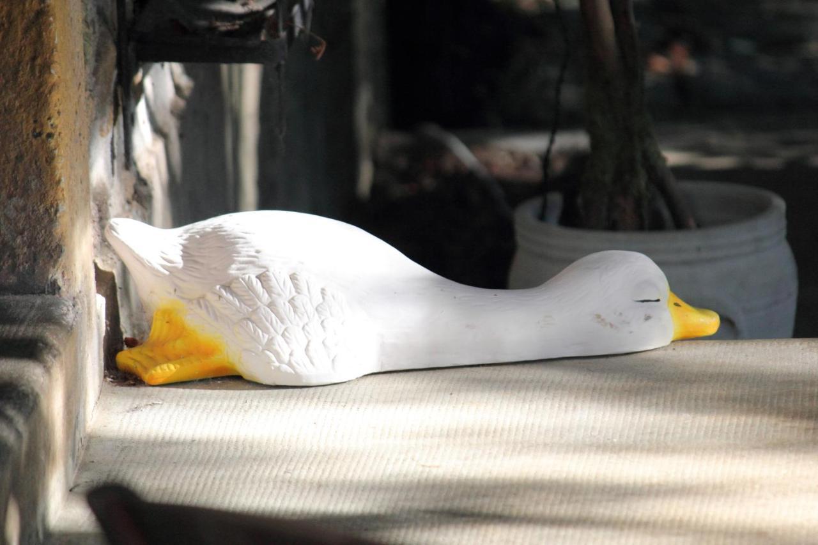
The plant pot rim, length end to end, in cm?
25
The ceramic goose figurine, length end to end, in cm?
43
how far away is the plant pot rim from the camera in this shot
Answer in cm.
134
Distance from the ceramic goose figurine at <365, 305> to the plant pot rim at <671, 242>, in cm?
37
